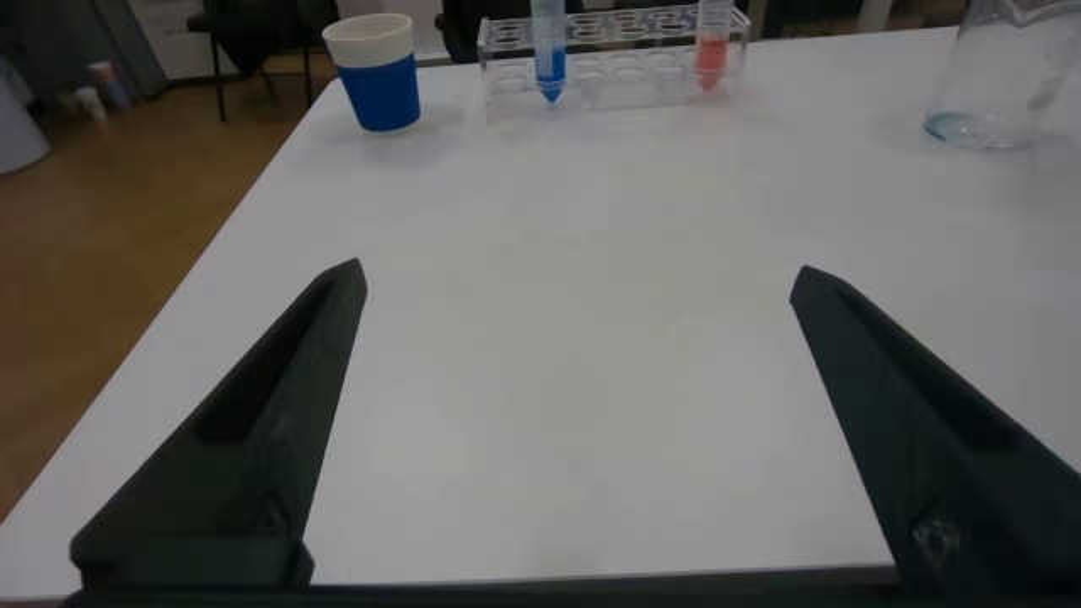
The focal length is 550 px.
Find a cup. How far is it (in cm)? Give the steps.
Position in the image: (369, 39)
Edges: (339, 77), (416, 68)
Apparent span = √((416 - 339)² + (77 - 68)²) = 78 px
Real span ≈ 6.7 cm
Depth = focal length · real span / apparent span = 550 · 6.7 / 78 = 47.2 cm
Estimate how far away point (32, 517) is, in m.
0.249
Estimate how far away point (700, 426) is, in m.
0.259
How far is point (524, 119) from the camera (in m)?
0.514
